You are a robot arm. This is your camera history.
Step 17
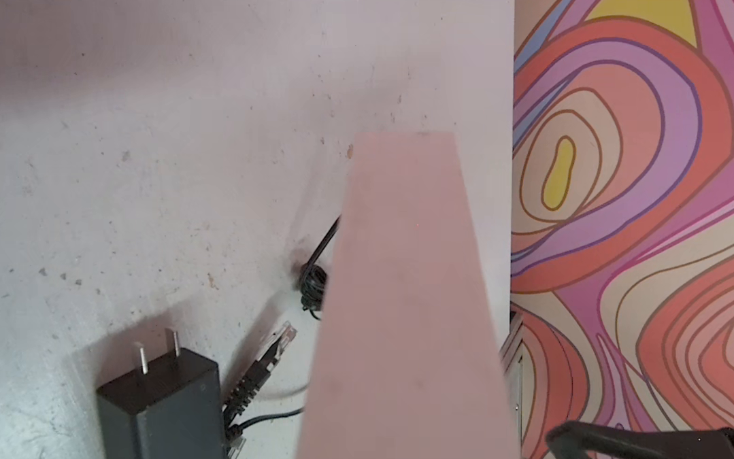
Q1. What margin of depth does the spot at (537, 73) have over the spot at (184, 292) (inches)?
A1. About 13.9 inches

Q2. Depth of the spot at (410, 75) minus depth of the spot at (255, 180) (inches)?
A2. About 4.0 inches

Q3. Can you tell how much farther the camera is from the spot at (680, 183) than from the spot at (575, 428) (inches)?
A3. About 12.4 inches

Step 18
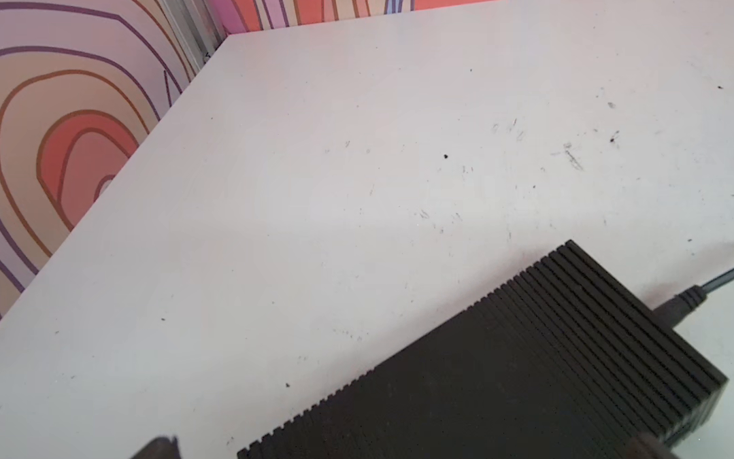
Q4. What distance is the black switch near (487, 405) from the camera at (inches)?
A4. About 5.7 inches

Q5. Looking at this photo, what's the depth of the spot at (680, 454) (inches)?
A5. About 5.7 inches

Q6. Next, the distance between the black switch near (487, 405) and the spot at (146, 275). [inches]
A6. About 7.9 inches

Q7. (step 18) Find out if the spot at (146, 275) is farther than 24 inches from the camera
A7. No

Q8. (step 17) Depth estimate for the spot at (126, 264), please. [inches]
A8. About 7.0 inches

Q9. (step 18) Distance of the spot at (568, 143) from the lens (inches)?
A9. About 9.9 inches

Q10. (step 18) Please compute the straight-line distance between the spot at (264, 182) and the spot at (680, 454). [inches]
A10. About 9.6 inches

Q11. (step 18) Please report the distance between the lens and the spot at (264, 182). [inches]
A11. About 11.6 inches

